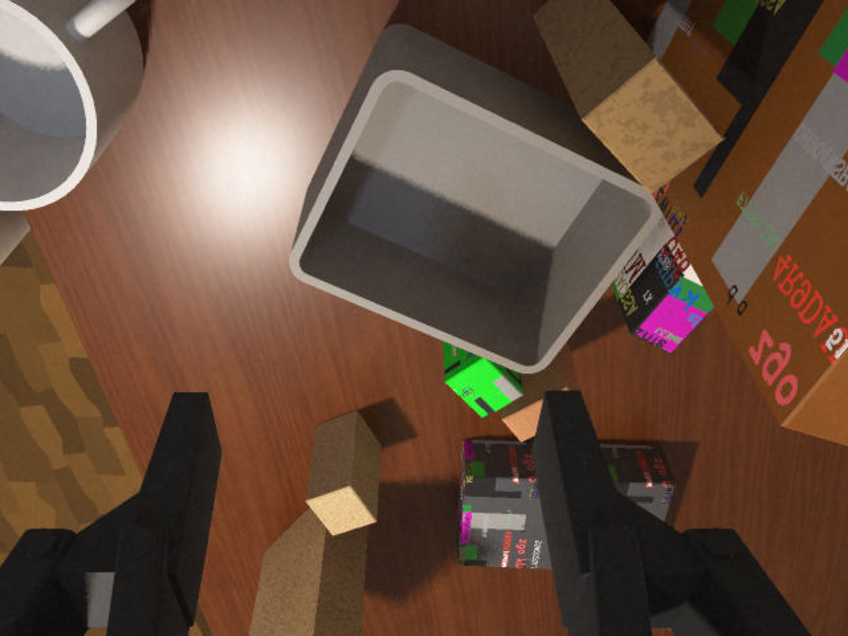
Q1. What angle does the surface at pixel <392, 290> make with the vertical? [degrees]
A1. 0

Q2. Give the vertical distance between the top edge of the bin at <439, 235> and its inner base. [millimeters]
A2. 68

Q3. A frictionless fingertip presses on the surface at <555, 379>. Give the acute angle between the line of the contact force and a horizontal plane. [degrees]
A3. 0

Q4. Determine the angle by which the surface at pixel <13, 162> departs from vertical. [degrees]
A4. 1

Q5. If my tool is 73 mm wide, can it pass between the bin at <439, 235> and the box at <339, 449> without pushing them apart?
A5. Yes

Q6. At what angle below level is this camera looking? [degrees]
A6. 56

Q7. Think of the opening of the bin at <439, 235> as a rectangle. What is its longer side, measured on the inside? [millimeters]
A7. 132

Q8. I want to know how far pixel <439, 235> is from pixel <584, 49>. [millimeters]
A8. 157

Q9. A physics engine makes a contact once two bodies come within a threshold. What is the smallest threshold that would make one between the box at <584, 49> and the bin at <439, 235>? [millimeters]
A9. 17

